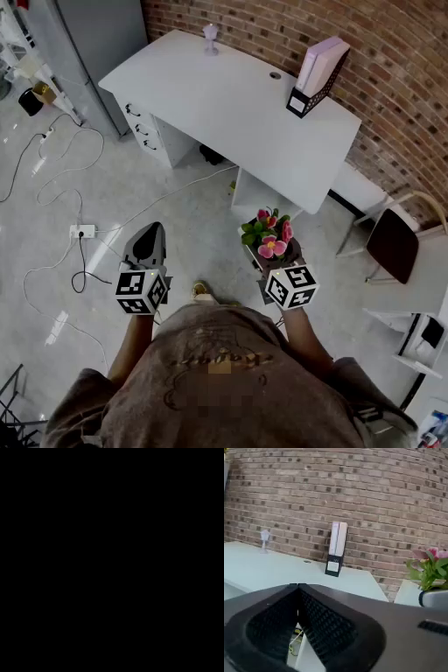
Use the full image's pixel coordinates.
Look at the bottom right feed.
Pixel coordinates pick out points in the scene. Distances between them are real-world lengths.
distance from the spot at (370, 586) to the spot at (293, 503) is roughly 82 centimeters
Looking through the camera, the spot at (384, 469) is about 94 centimeters away.
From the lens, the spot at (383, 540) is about 109 centimeters away.
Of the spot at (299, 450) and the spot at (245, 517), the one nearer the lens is the spot at (299, 450).
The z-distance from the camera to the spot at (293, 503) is 99 centimeters.
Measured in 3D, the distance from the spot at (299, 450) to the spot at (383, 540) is 104 centimeters.
